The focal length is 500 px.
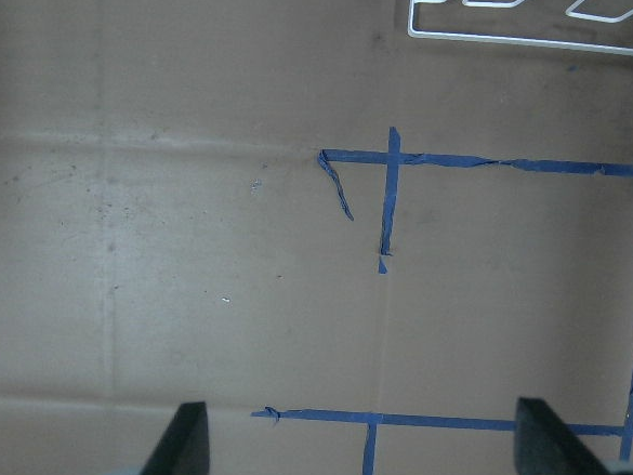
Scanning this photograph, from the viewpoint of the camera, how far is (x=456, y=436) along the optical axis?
47.6 centimetres

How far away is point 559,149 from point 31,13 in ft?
1.521

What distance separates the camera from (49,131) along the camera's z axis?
437 millimetres

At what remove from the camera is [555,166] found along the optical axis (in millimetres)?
433

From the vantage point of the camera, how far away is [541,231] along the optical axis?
0.443 m

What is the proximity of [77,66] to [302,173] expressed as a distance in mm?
212

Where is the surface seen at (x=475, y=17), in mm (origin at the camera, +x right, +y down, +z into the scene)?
(132, -182, 413)

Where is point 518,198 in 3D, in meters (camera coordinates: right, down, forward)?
(0.177, -0.034, 0.438)

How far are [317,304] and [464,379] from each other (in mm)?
154

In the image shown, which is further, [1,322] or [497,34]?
[1,322]

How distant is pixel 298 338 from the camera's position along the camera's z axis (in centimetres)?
46.4

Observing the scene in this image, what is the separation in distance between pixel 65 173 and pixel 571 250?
45.2 cm

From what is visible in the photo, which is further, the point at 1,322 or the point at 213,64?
the point at 1,322

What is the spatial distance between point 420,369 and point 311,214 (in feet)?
0.576

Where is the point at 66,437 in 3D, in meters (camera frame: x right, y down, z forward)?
(-0.239, 0.192, 0.485)

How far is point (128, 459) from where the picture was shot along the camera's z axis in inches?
19.18

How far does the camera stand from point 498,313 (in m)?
0.456

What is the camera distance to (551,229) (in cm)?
44.2

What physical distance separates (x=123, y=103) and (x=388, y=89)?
227mm

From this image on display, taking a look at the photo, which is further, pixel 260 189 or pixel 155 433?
pixel 155 433

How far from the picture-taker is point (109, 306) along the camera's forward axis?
0.462 metres
